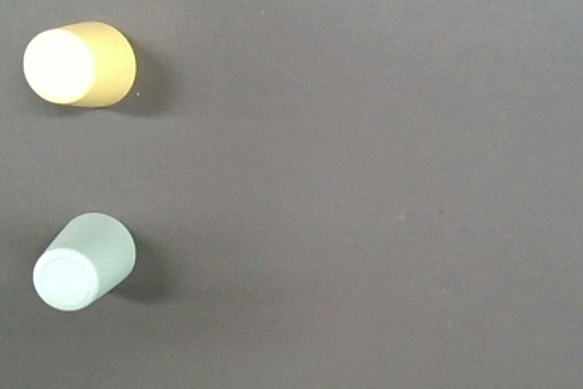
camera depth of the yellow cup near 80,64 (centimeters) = 47
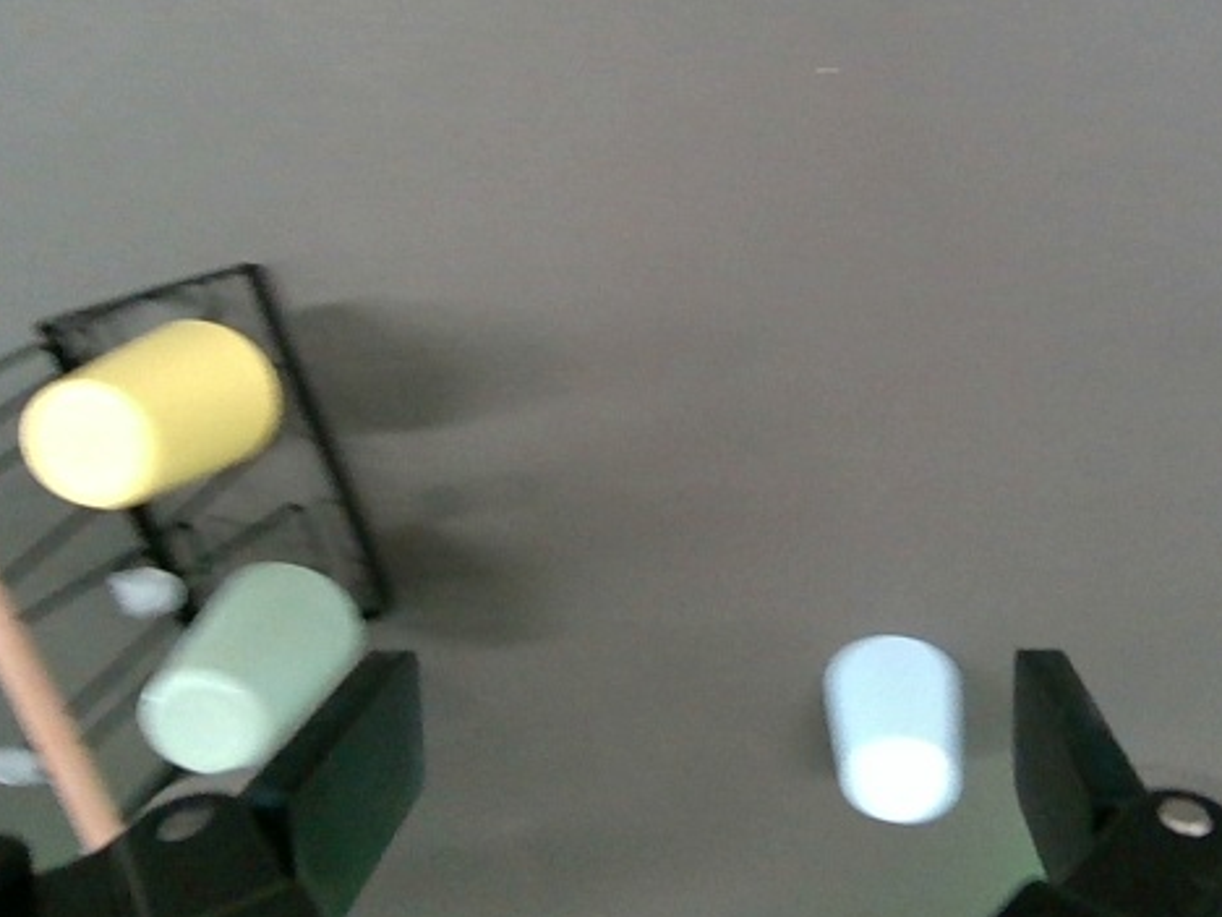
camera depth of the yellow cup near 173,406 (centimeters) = 44
